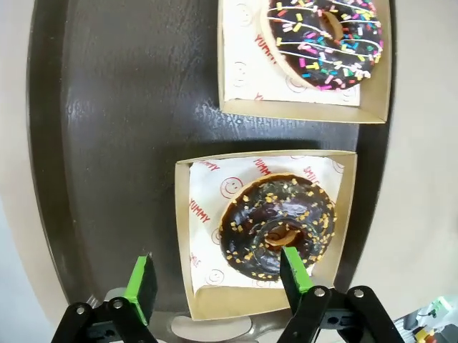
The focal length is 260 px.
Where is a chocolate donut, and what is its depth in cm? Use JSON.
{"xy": [282, 210], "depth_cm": 17.7}
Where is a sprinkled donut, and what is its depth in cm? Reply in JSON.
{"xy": [323, 62], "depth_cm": 14.6}
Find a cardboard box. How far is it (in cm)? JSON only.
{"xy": [213, 303], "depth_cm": 21.6}
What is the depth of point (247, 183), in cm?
20.2
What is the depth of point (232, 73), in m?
0.174
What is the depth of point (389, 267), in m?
0.284
